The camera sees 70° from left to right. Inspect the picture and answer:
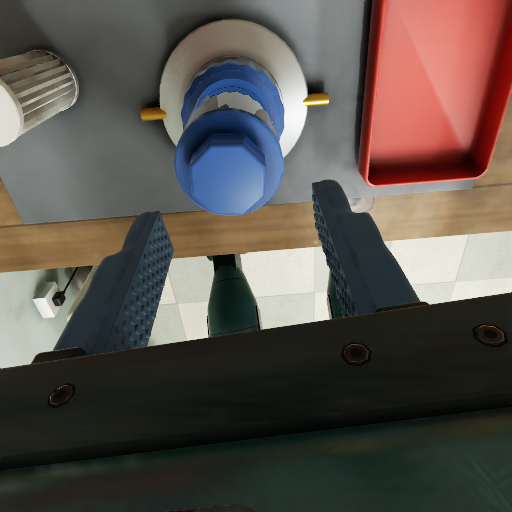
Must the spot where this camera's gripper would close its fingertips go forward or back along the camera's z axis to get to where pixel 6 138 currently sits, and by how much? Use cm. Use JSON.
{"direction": "forward", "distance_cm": 8.0}

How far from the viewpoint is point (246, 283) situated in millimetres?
811

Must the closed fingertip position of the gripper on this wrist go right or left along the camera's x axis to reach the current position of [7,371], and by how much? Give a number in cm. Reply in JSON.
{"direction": "left", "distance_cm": 4.1}

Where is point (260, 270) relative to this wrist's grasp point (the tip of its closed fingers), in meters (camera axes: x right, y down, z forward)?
(0.026, 0.076, 1.384)

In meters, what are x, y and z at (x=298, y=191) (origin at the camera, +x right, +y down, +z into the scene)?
(0.042, -0.064, 0.366)

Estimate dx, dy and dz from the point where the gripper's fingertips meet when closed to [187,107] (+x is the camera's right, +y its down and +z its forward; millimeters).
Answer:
(-42, -91, 112)

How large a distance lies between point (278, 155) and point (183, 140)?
4.9 centimetres

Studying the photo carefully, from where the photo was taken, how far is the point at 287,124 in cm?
31.0

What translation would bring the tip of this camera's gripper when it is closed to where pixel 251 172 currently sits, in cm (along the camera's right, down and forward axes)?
(0.5, -2.4, 2.6)

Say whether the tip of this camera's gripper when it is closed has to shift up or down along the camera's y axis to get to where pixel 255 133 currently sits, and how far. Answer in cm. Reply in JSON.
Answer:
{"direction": "up", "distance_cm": 4.6}

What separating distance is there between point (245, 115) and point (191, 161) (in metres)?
0.04

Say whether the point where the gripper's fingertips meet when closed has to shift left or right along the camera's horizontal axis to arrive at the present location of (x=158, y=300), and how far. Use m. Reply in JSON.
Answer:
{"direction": "left", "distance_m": 0.027}

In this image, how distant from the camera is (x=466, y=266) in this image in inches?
61.19

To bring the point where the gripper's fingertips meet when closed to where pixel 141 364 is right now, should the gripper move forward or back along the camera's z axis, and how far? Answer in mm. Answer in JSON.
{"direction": "back", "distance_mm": 86}

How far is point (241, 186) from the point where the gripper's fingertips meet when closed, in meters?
0.04

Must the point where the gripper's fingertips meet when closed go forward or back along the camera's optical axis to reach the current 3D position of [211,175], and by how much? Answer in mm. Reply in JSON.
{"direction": "forward", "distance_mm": 26}

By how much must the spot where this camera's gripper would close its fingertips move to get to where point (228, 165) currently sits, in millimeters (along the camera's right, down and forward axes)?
(-6, -27, 23)

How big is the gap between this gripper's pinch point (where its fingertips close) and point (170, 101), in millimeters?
194

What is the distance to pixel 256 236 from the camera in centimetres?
40.9

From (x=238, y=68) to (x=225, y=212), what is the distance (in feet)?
0.41
